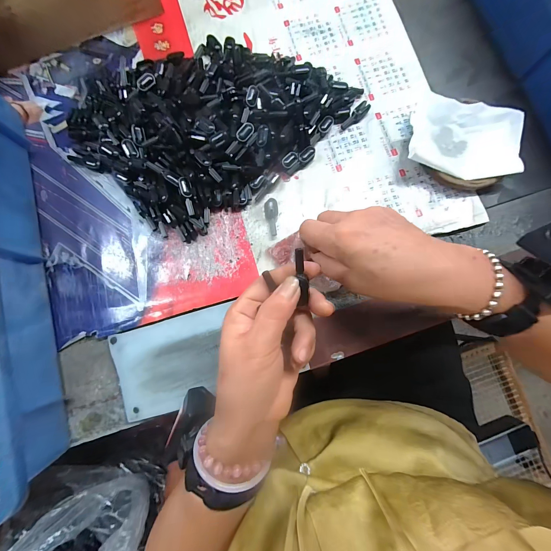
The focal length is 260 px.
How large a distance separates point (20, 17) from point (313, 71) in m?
0.345

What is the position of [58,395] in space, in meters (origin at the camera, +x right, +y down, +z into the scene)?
(-0.222, 0.122, 0.265)

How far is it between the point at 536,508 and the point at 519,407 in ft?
1.787

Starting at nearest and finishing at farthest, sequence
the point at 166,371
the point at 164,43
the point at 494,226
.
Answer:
the point at 166,371, the point at 494,226, the point at 164,43

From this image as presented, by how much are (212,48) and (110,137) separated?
17.2 centimetres

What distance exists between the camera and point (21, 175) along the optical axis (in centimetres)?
29.6

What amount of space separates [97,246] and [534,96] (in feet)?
1.793

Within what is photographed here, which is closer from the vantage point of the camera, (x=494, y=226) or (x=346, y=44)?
(x=494, y=226)

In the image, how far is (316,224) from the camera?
22.6cm

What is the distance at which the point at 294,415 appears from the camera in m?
0.351

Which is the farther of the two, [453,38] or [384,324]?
[453,38]

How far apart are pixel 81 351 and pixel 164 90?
31.9 cm

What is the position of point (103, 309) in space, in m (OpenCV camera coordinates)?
(-0.194, 0.038, 0.293)

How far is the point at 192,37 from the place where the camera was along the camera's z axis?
1.118ft

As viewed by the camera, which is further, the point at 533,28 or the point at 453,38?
the point at 453,38

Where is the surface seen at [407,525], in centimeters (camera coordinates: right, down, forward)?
(10.1, 19.0, 20.0)

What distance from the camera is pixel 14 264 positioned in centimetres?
25.1

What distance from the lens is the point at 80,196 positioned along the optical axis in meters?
0.313

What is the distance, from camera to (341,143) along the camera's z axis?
0.320 meters

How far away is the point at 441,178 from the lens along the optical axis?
29.7cm

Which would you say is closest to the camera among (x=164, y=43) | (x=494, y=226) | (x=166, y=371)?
(x=166, y=371)

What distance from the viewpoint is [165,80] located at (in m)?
0.314

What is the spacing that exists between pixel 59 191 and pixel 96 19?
230 mm
